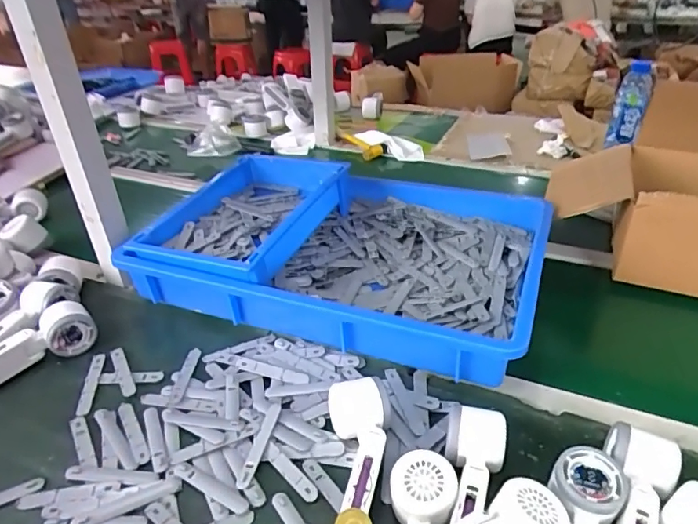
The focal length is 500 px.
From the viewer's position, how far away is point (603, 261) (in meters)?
0.835

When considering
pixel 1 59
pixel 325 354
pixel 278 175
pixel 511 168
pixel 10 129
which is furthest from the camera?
pixel 1 59

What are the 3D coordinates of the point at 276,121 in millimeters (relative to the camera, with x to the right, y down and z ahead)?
(-213, -414, 1469)

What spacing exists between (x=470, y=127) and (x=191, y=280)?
3.526ft

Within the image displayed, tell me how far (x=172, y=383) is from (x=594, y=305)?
0.635 metres

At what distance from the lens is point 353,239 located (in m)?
0.816

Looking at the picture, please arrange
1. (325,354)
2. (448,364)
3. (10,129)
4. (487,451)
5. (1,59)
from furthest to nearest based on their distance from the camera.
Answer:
1. (1,59)
2. (10,129)
3. (325,354)
4. (448,364)
5. (487,451)

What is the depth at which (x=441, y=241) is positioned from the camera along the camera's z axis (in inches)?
32.32

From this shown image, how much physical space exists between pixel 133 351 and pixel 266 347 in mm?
226

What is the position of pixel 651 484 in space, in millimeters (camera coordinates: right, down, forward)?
(271, 199, 447)

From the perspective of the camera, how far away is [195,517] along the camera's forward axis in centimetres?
47.6

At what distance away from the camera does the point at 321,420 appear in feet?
1.844

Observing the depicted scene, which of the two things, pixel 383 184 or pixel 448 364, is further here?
pixel 383 184

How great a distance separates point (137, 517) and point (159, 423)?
0.112m

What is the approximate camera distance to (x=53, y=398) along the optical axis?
608 mm

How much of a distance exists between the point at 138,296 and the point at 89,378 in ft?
0.537

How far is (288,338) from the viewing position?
0.665 m

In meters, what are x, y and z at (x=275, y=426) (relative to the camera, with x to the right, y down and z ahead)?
(-0.081, 0.182, 0.552)

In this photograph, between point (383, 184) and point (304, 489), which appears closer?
point (304, 489)

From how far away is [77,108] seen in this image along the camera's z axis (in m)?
0.707

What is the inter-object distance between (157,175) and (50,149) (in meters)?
0.328

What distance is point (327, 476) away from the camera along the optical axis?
50.9 cm
